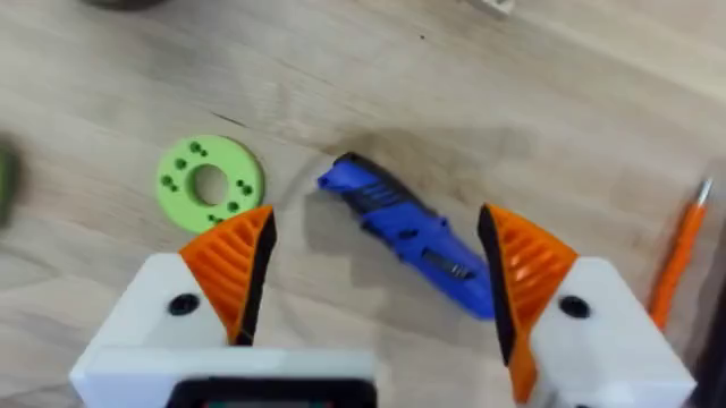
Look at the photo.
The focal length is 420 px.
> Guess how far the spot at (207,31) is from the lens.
I'd estimate 14.5 inches.
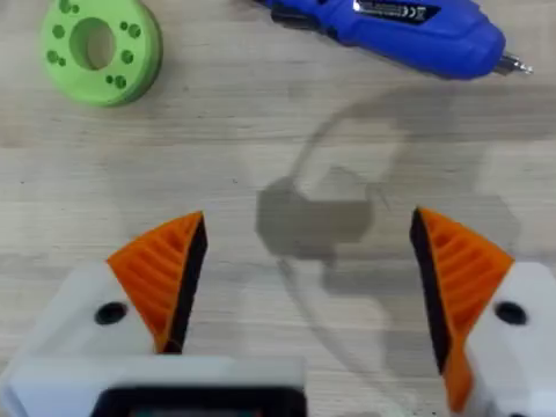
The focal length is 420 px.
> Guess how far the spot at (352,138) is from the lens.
I'd estimate 12.3 inches.
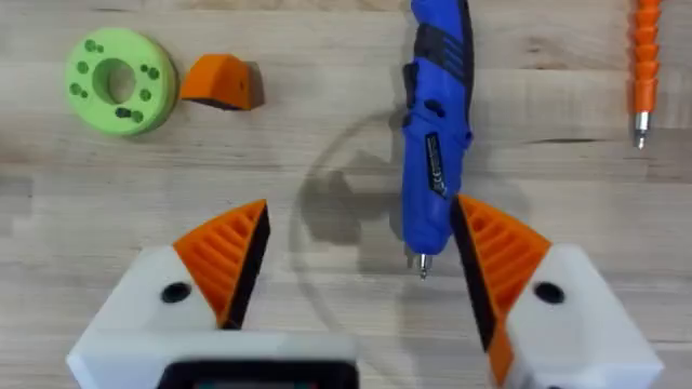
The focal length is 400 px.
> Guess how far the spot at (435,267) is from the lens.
I'd estimate 13.9 inches.
